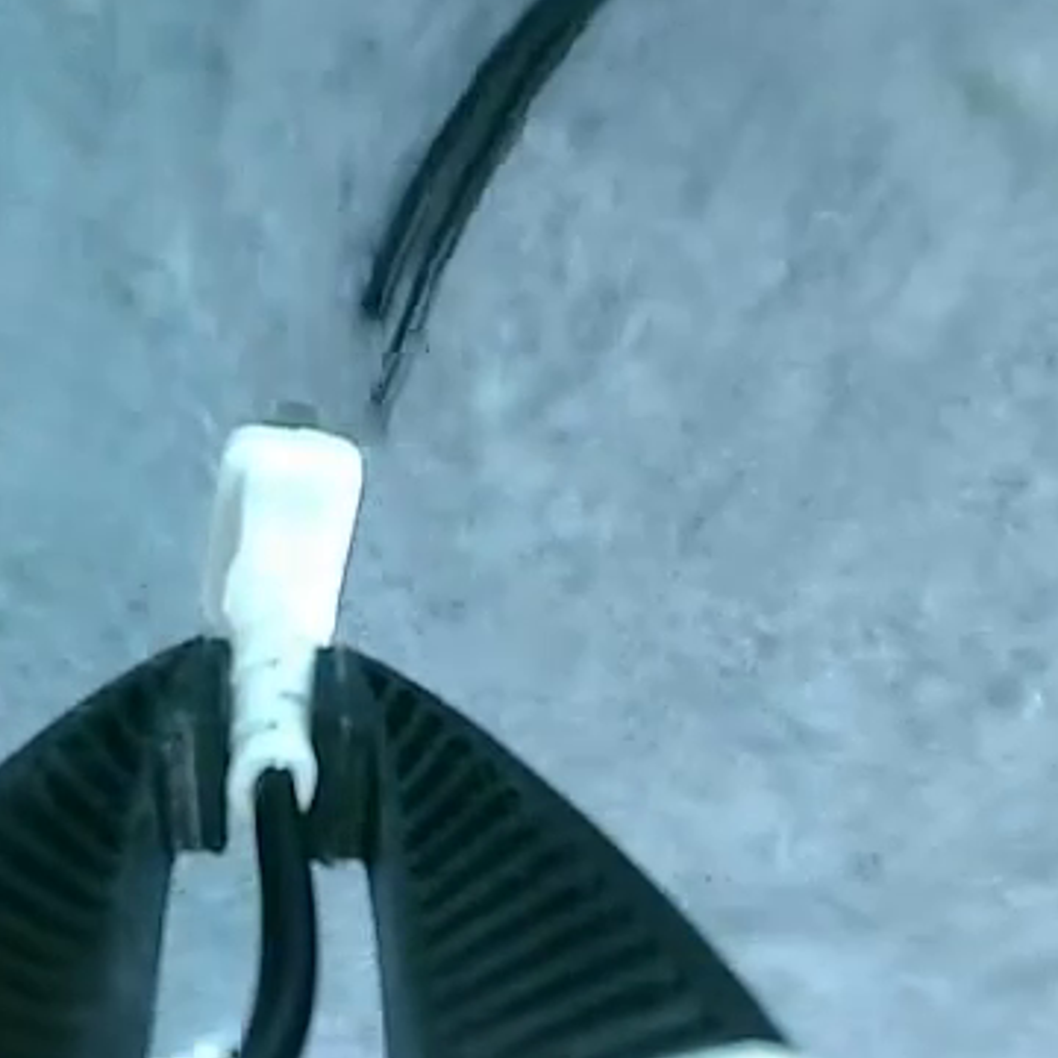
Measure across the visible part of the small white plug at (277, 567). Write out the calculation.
True size ≈ 4.1 cm
Edge pixels: (239, 815), (299, 429)
Size in pixels = √((299 − 239)² + (815 − 429)²) = 391 px
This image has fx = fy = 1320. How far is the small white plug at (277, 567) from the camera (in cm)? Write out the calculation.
Distance = focal length × true size / size in pixels = 1320 × 4.1 / 391 = 13.8 cm
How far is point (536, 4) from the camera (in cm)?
19.1
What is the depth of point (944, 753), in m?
0.238
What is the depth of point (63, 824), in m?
0.103
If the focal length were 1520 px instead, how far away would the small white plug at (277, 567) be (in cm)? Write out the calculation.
Distance = focal length × true size / size in pixels = 1520 × 4.1 / 391 = 15.9 cm
